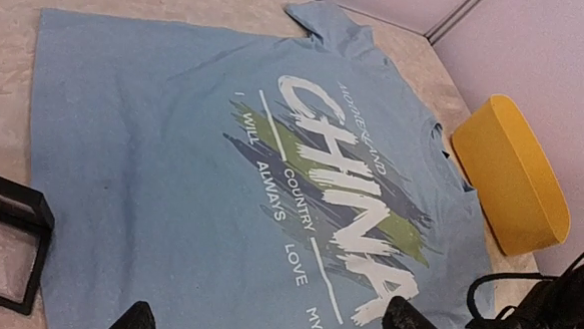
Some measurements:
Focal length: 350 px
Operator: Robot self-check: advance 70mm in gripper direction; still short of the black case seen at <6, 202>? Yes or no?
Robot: yes
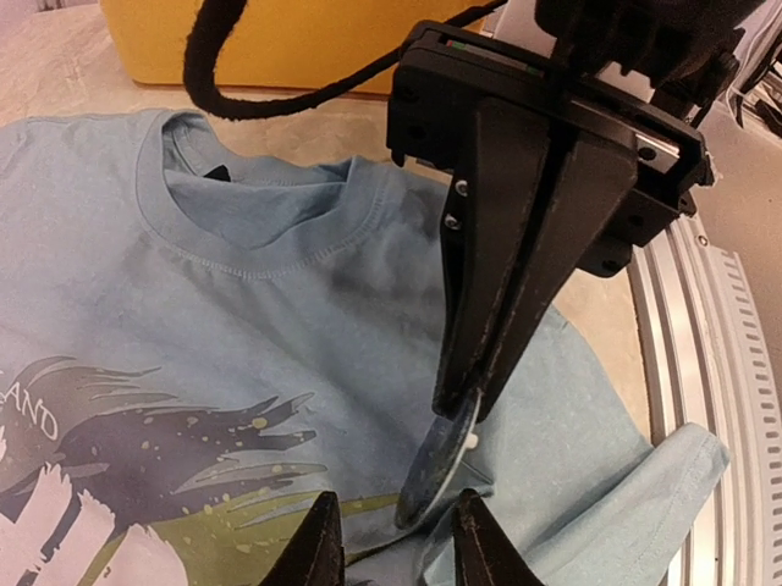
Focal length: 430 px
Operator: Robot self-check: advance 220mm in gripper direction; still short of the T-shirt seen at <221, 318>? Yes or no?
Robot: no
